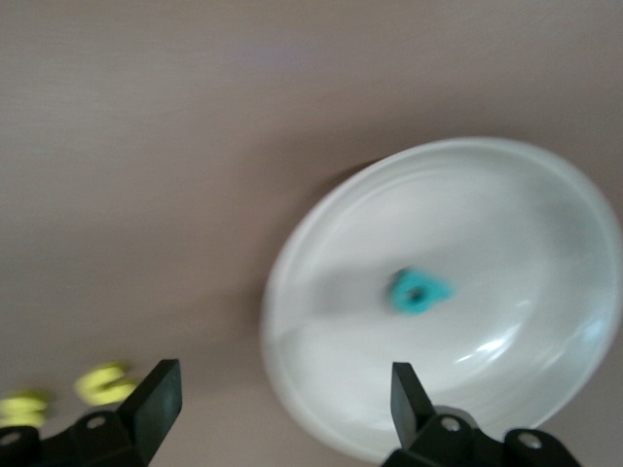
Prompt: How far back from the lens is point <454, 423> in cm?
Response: 10 centimeters.

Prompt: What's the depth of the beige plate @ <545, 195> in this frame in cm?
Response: 20 centimeters.

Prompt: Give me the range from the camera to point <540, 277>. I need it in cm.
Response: 22 centimeters.

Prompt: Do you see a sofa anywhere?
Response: No.

